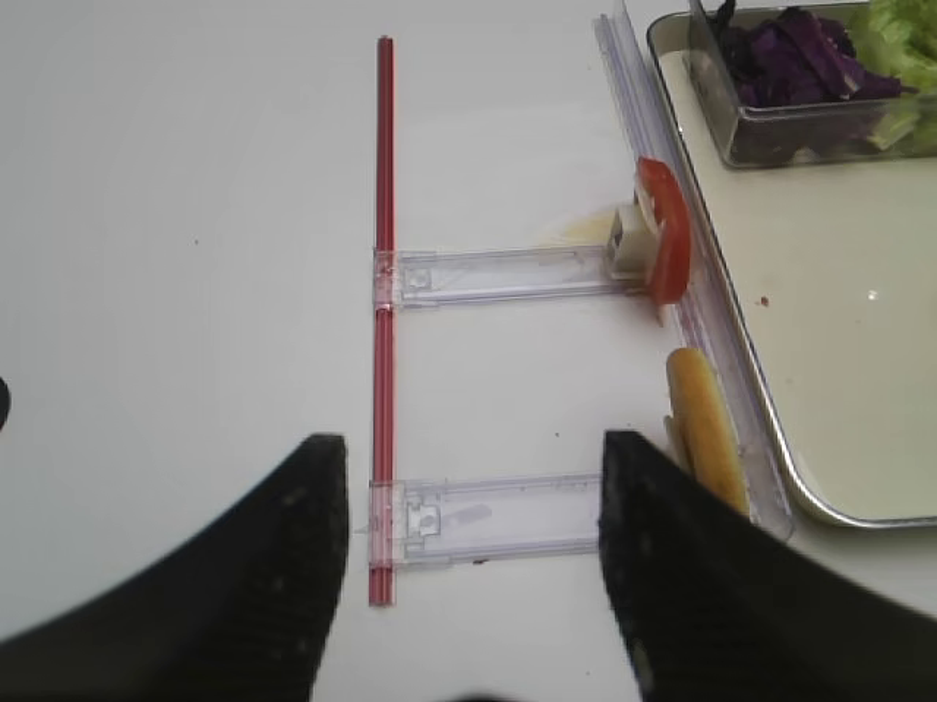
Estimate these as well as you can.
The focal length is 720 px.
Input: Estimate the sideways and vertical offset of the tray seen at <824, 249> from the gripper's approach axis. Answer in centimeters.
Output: 20.6 cm right, then 4.5 cm down.
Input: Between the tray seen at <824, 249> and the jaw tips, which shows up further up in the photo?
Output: The tray seen at <824, 249>.
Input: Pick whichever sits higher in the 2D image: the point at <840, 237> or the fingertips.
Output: The point at <840, 237>.
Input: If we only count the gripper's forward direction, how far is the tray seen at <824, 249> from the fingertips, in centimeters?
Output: 29.6 cm.
